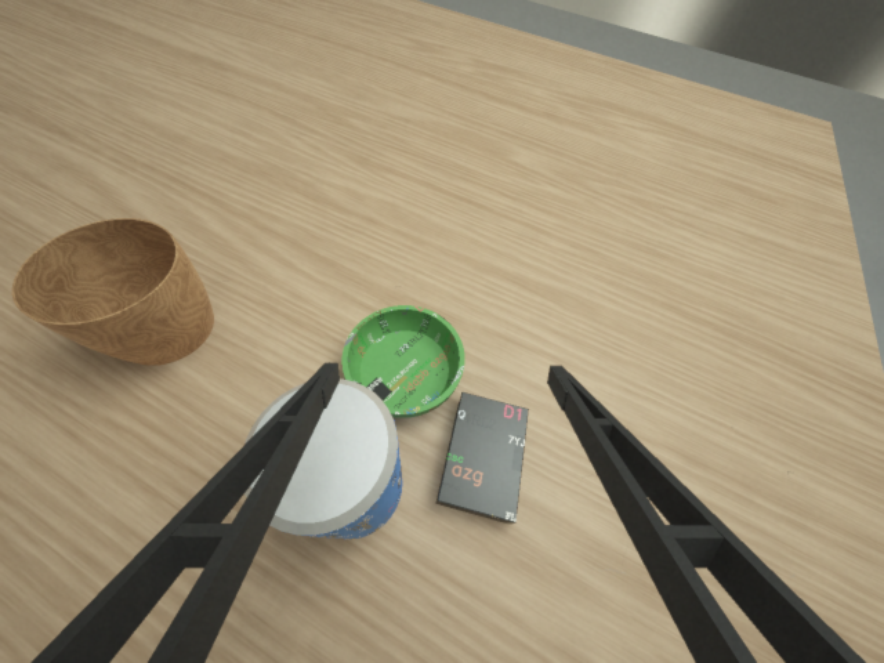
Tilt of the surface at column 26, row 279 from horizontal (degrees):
89
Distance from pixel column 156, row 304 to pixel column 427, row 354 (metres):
0.199
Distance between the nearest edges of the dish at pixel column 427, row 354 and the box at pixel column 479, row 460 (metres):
0.005
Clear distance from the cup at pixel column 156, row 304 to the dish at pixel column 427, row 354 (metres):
0.118
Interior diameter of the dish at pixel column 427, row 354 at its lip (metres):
0.090
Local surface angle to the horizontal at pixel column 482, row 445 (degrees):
0
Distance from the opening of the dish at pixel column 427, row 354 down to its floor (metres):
0.025
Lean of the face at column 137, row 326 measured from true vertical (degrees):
3
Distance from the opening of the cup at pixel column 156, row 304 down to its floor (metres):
0.078
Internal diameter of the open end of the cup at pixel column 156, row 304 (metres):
0.093
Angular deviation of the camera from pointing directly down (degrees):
32
